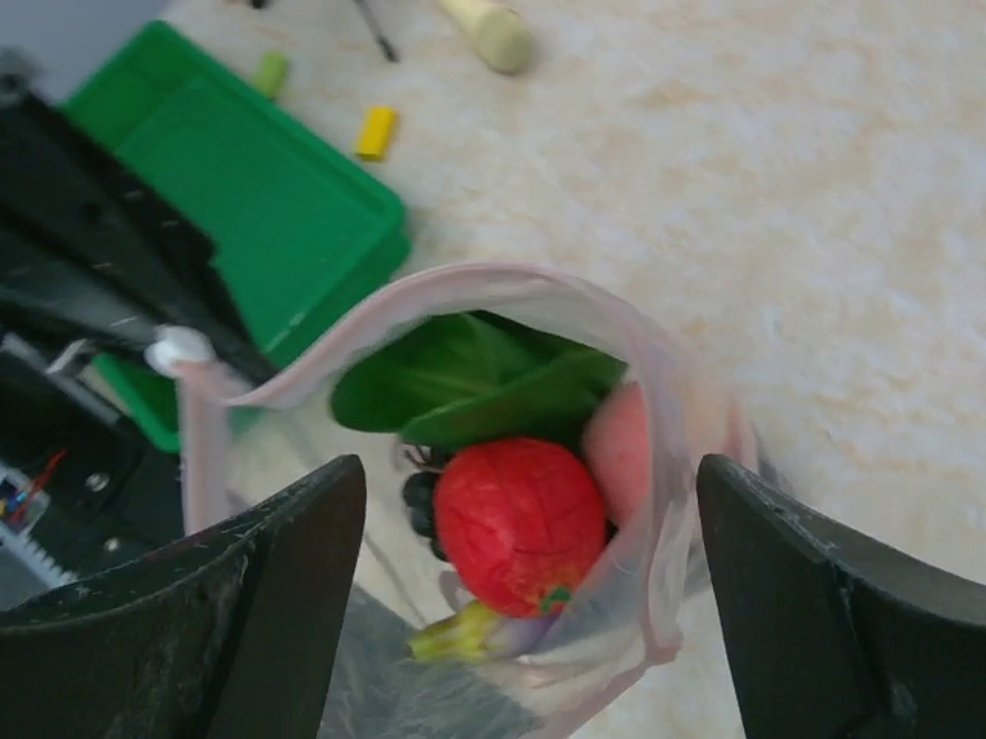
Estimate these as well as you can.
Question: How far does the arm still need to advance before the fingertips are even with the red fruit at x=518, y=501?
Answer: 5.1 cm from the fingertips.

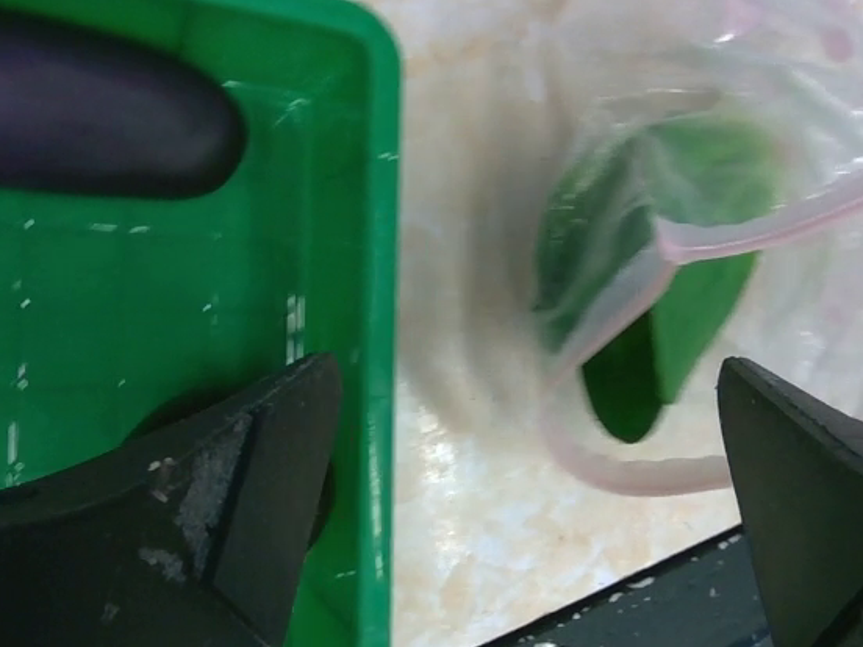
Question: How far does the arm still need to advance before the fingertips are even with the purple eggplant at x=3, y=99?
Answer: 7.2 cm from the fingertips.

